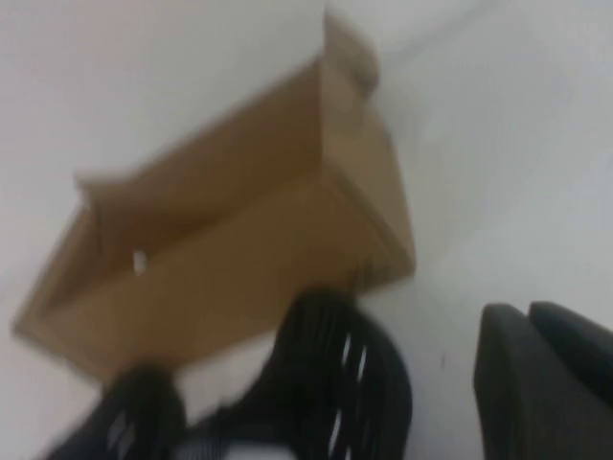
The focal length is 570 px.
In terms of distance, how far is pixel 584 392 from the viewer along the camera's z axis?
0.07 m

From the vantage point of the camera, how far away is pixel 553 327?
10.0 cm

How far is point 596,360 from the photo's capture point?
3.45 inches

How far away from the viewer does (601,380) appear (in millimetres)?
81

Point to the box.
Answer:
(240, 260)

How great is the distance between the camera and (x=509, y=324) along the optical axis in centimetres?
10.1

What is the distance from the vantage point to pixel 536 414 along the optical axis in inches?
2.45

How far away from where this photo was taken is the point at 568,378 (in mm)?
77
